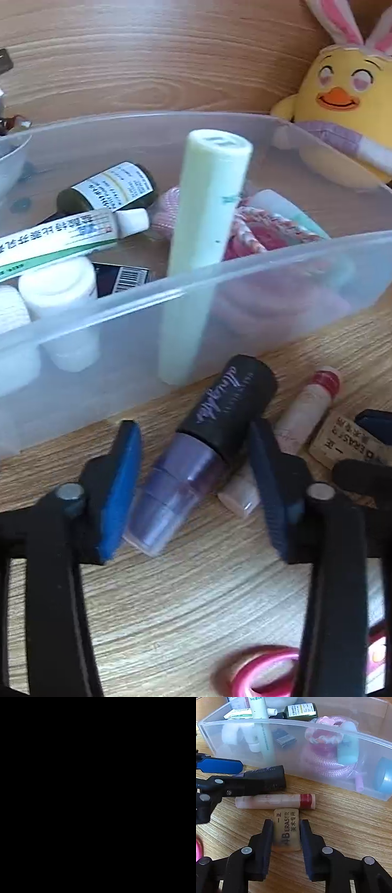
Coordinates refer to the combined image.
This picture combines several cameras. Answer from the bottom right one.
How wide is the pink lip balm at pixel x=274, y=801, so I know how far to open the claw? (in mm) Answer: It measures about 15 mm.
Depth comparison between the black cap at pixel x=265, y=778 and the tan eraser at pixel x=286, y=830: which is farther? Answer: The black cap sits farther back.
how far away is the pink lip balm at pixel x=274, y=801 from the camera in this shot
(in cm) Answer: Its depth is about 13 cm.
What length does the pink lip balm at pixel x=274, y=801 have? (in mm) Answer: Estimated 82 mm.
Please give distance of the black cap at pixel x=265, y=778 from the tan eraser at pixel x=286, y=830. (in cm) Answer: roughly 6 cm
